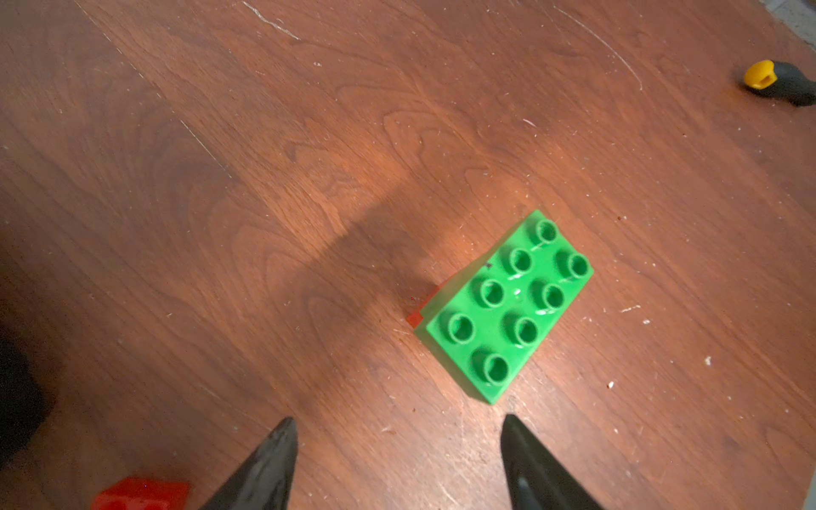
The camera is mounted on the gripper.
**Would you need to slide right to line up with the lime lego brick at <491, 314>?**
yep

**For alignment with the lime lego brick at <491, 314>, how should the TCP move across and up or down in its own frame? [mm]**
right by 30 and up by 29

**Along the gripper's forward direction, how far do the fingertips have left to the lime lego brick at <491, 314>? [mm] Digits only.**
17

